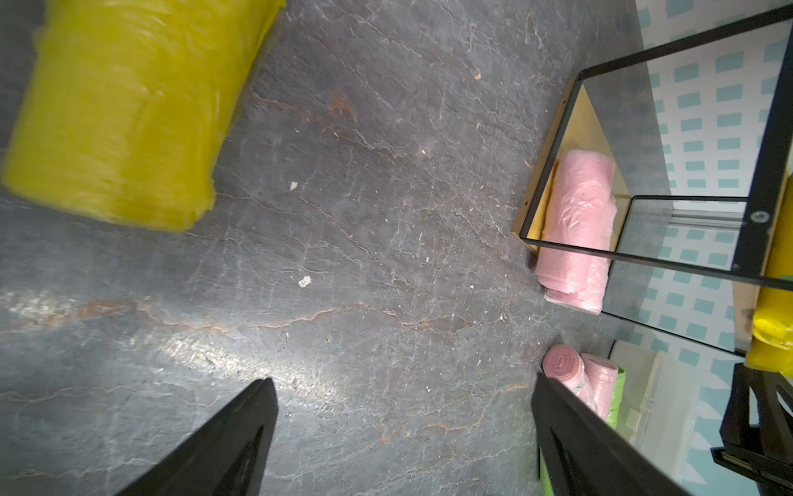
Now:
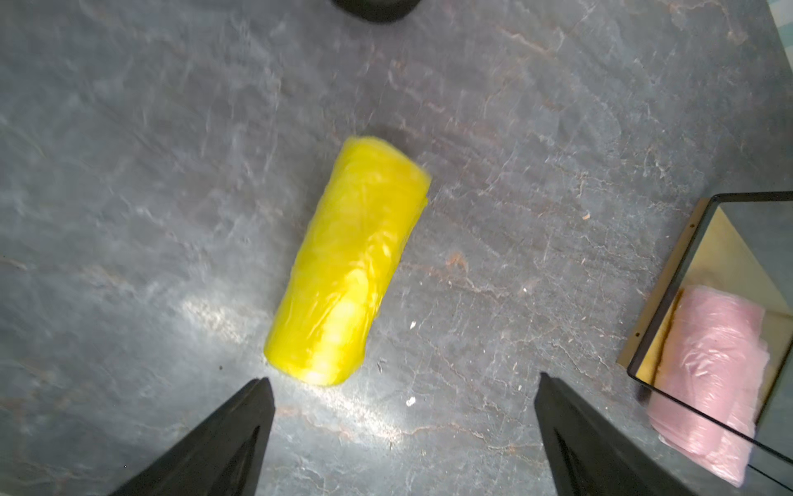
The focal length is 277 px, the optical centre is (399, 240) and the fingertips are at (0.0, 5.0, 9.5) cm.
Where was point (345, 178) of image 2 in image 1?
out of view
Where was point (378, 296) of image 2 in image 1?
[219, 99]
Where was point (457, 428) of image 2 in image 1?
[365, 307]
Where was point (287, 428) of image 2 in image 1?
[116, 331]
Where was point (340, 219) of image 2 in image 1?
out of view
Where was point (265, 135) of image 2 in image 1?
out of view
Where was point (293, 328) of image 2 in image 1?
[47, 125]
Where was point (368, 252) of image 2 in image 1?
[175, 7]
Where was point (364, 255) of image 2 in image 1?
[169, 9]
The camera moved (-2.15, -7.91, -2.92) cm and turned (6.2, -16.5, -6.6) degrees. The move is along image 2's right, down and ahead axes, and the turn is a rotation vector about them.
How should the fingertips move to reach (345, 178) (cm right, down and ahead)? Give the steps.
In image 1: out of view, so can't triangulate
Estimated depth ≈ 15.6 cm
Right of the camera ≈ -3.1 cm
Down from the camera ≈ -3.3 cm
Offset = (right, down, depth) - fingertips = (-3.1, -3.3, 15.6) - (0.0, 5.0, 9.5) = (-3.1, -8.3, 6.1) cm
Between the fingers? no
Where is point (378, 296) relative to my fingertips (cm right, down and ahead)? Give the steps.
In image 1: (219, 99)
Lens distortion: small
Without the rotation = (219, 99) rotated by (-6.2, 16.5, 6.6) degrees = (334, 136)
Shift in y = 136 - 296 = -160 px
Pixels from centre = 136 - 240 = -104 px
Depth = (focal length · move down - pixels from centre · move ahead) / shift = (277 · (-7.91) - (-104) · (-2.92)) / (-160) = (-2191.07 - 303.68) / (-160) = -2494.75 / (-160) = 15.6 cm
Right of the camera ≈ -1.2 cm
Down from the camera ≈ 2.9 cm
Offset = (right, down, depth) - fingertips = (-1.2, 2.9, 15.6) - (0.0, 5.0, 9.5) = (-1.2, -2.1, 6.1) cm
Between the fingers? no
